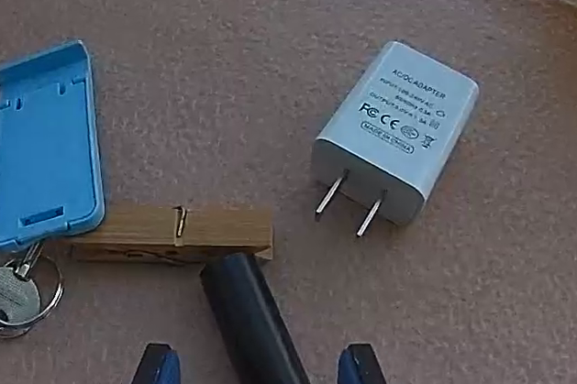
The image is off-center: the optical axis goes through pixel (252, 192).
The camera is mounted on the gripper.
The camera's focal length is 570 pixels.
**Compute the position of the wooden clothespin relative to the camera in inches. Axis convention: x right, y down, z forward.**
(-1.3, 0.2, 6.1)

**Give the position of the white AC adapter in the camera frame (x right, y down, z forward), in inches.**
(1.4, -0.7, 6.0)

